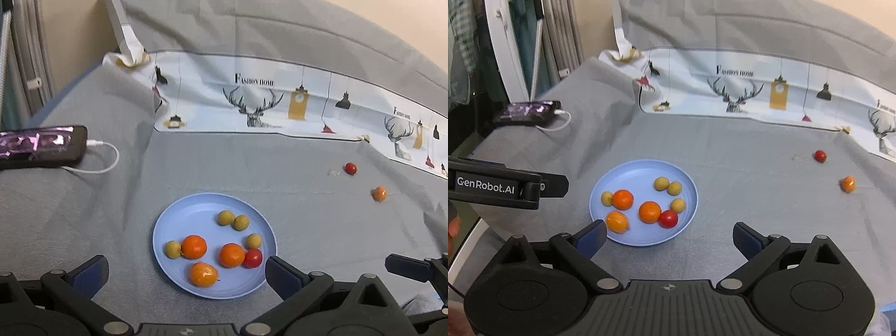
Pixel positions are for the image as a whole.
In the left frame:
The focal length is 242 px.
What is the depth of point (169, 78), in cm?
61.4
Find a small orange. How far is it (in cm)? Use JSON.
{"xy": [379, 193], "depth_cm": 48.8}
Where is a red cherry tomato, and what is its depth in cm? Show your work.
Location: (253, 257)
Edges: (251, 268), (256, 248)
Size in pixels = sqrt((256 - 251)^2 + (268 - 248)^2) = 21 px
True size ≈ 3.1 cm
Depth = focal length * true size / size in pixels = 242 * 3.1 / 21 = 35.7 cm
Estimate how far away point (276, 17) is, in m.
0.51
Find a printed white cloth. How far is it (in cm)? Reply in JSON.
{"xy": [293, 106], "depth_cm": 67.5}
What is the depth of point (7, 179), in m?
0.23
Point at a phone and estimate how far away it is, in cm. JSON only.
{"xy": [35, 147], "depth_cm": 26.6}
